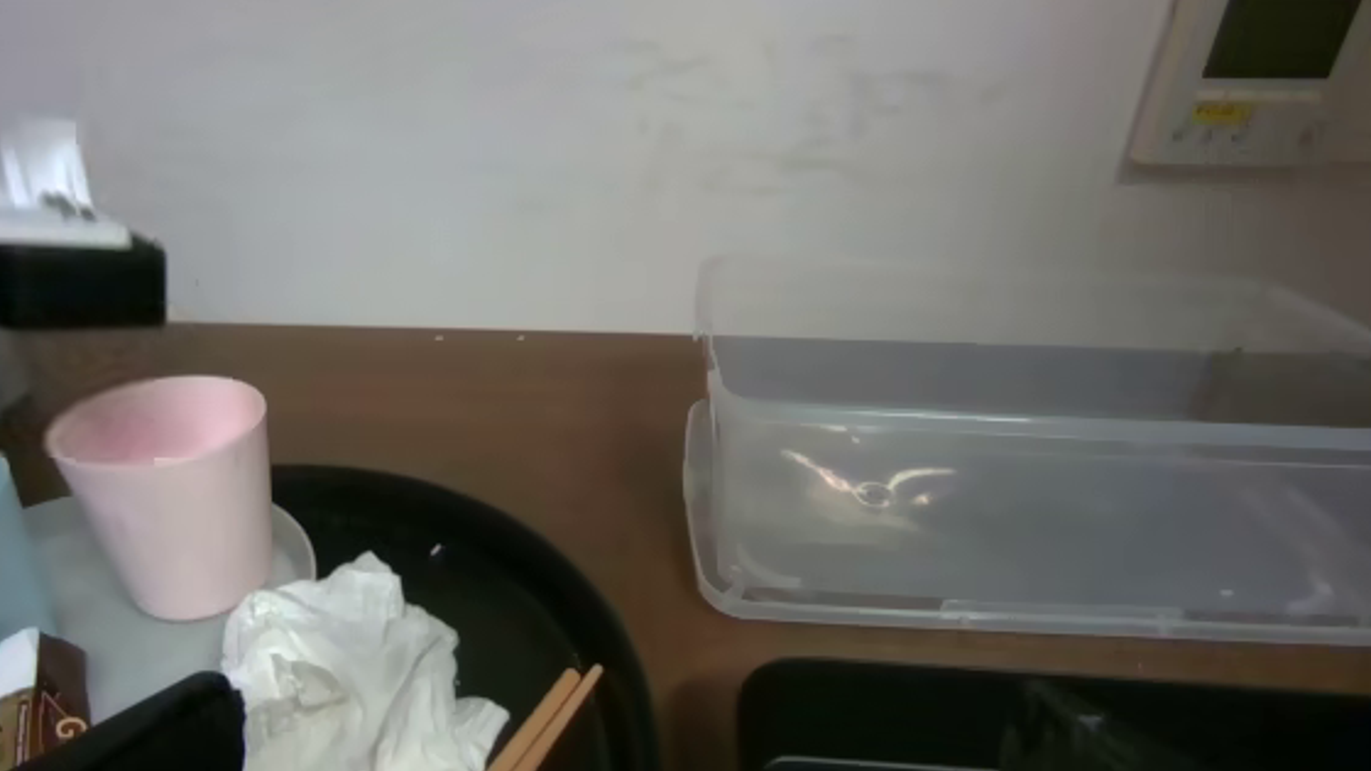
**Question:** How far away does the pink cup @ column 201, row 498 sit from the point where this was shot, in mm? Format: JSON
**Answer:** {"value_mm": 298}

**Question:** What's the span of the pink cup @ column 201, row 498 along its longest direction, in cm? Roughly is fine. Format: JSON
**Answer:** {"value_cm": 10}

